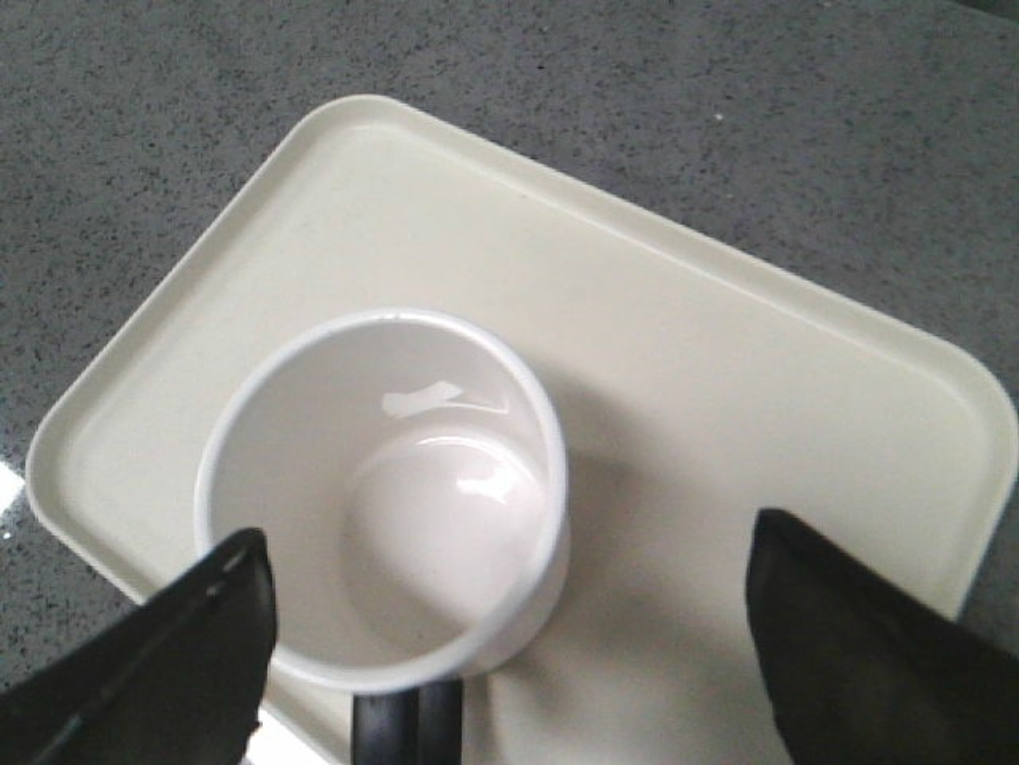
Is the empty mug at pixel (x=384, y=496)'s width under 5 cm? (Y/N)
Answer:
N
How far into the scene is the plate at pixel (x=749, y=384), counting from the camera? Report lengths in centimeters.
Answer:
Close to 28.0 cm.
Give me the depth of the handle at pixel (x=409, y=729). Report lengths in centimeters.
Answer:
I'd say 20.6 cm.
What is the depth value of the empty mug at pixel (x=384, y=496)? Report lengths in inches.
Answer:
I'd estimate 11.1 in.
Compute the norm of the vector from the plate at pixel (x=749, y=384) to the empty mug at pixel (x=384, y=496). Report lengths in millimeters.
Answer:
The distance is about 136 mm.
